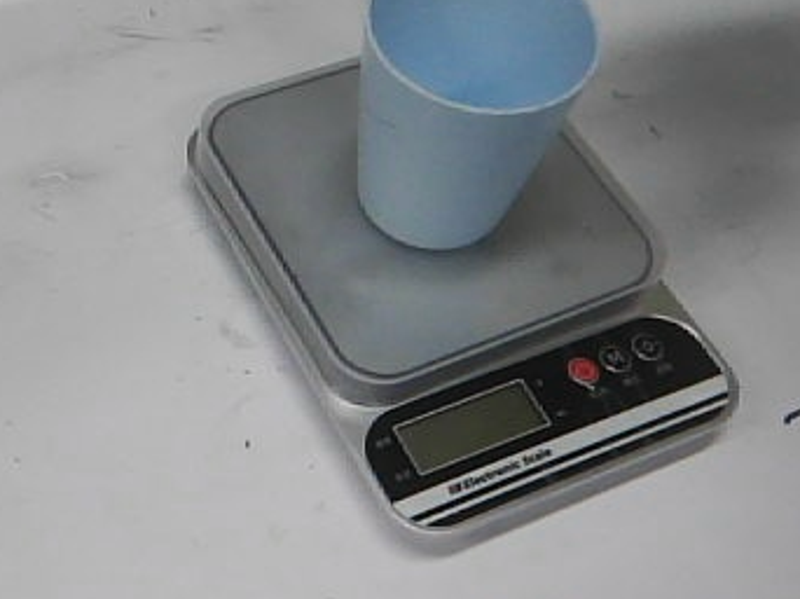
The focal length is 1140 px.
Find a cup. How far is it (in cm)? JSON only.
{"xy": [483, 45], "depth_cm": 40.0}
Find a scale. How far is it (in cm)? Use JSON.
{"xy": [504, 377], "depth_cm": 41.6}
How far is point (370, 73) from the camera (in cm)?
36.3
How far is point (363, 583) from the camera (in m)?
0.395
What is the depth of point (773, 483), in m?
0.428
